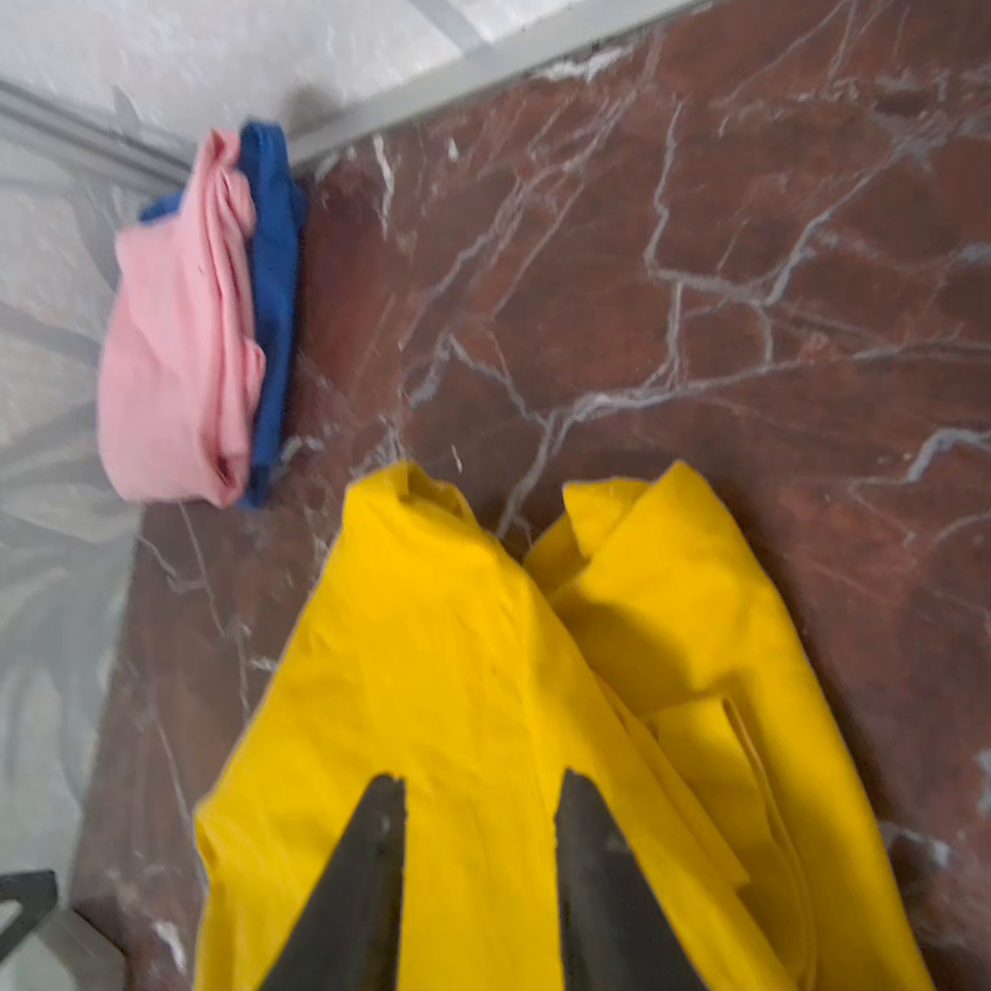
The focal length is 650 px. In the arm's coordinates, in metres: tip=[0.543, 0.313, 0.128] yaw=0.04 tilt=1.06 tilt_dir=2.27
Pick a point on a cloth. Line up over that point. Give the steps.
Cloth: pixel (193, 447)
Spot straight below the gripper: (765, 734)
Gap right in the image ≈ -0.306 m
Gap up in the image ≈ 0.125 m
Image right, in the arm's axes = (cos(yaw), sin(yaw)) = (cos(0.04), sin(0.04)) = (0.999, 0.040)
Image up, in the arm's axes = (-sin(yaw), cos(yaw)) = (-0.040, 0.999)
Move = gap right × image right + gap up × image up = -0.306 × (0.999, 0.040) + 0.125 × (-0.040, 0.999) = (-0.311, 0.113) m
Target = tip + move = (0.543, 0.313) + (-0.311, 0.113) = (0.232, 0.426) m
Distance to move = √((-0.311)² + 0.113²) = 0.331 m
Lined up before moving (within 0.02 m)? 0.331 ≥ 0.02, so no
